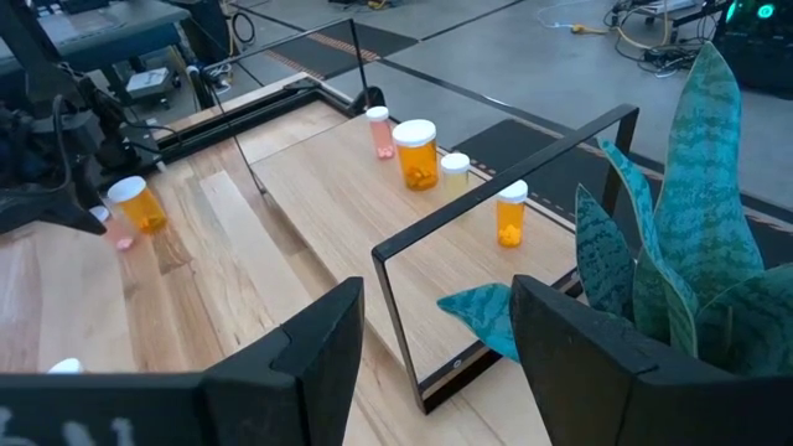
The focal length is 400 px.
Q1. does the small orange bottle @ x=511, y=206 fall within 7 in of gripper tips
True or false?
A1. false

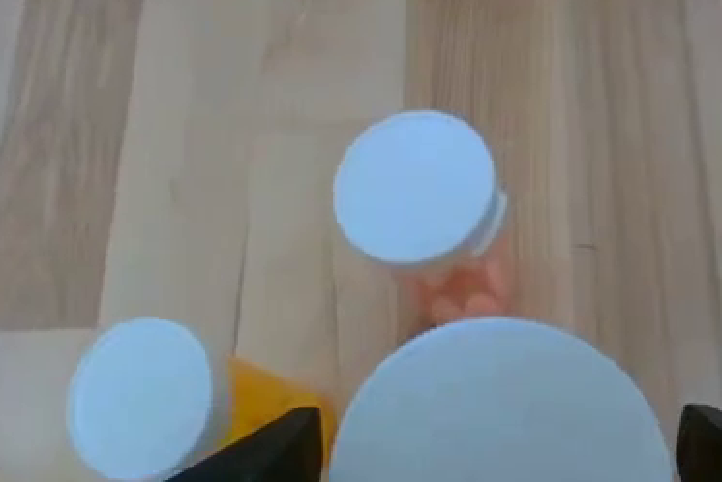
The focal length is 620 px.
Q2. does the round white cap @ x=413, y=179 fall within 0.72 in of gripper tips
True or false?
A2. false

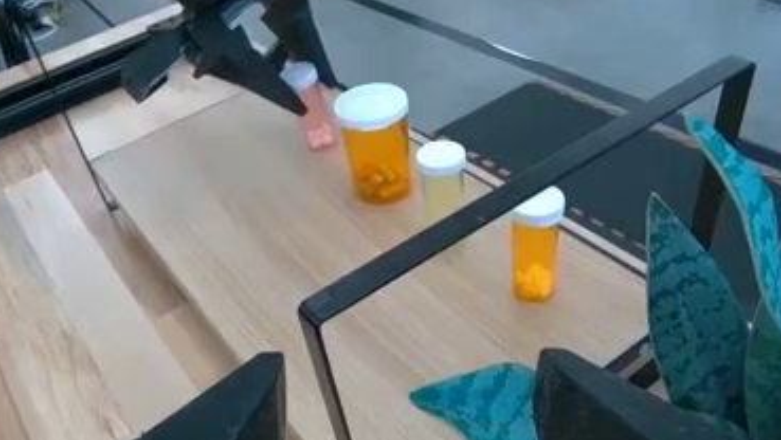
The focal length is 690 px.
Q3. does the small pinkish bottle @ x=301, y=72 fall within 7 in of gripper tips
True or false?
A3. false

